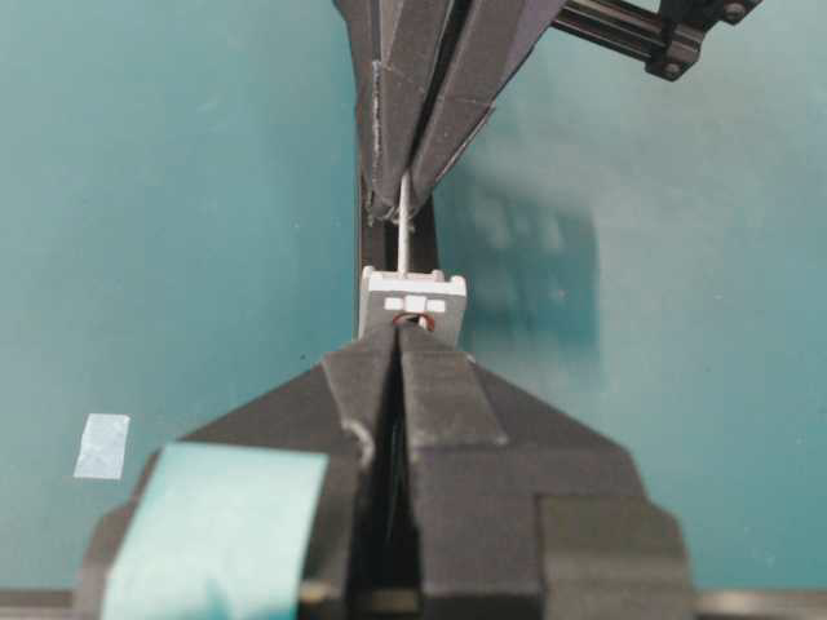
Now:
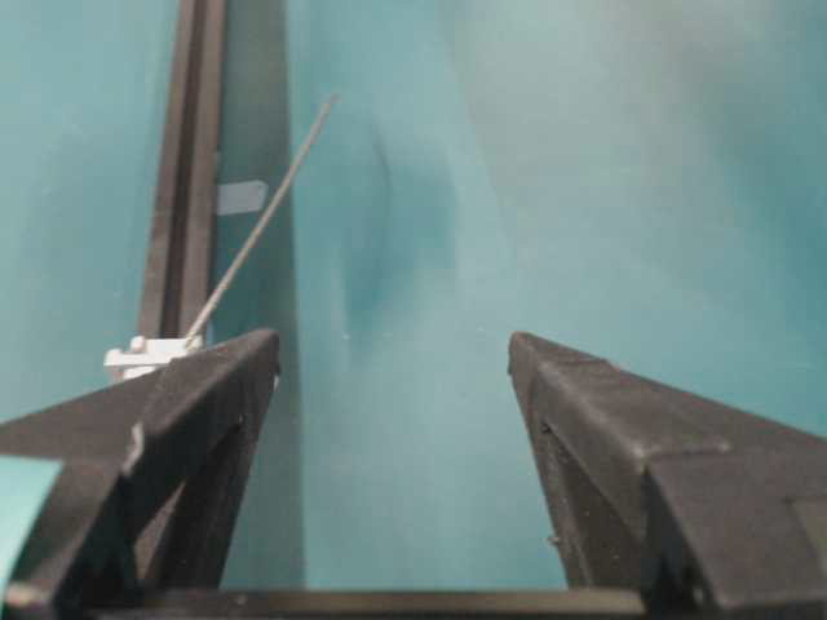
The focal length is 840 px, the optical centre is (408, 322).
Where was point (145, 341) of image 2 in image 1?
[376, 271]
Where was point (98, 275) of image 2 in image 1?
[276, 199]
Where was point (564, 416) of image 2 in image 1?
on the gripper
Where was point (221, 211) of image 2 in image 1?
hidden
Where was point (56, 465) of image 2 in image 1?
on the gripper
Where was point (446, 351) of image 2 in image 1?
[683, 316]
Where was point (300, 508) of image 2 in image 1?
hidden
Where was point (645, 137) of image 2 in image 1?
out of view
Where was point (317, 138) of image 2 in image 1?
hidden
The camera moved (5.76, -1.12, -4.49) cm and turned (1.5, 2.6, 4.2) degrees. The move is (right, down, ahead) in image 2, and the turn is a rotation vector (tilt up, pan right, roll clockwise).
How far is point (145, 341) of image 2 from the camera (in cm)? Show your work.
In image 1: (376, 271)
Lens distortion: small
With the camera's turn undone = (376, 271) rotated by (-1.5, -2.6, -4.2) degrees = (335, 297)
Shift in x = 335 - 145 = 190 px
Pixels from centre = 335 - 408 = -73 px
Depth = (focal length × move right - pixels from centre × move ahead) / shift = (840 × 5.76 - (-73) × (-4.49)) / 190 = (4838.4 - 327.77) / 190 = 4510.63 / 190 = 23.7 cm
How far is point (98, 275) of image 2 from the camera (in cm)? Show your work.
In image 1: (276, 199)
Lens distortion: small
With the camera's turn undone = (276, 199) rotated by (-1.5, -2.6, -4.2) degrees = (229, 232)
Shift in x = 229 - 98 = 131 px
Pixels from centre = 229 - 408 = -179 px
Depth = (focal length × move right - pixels from centre × move ahead) / shift = (840 × 5.76 - (-179) × (-4.49)) / 131 = (4838.4 - 803.71) / 131 = 4034.69 / 131 = 30.8 cm
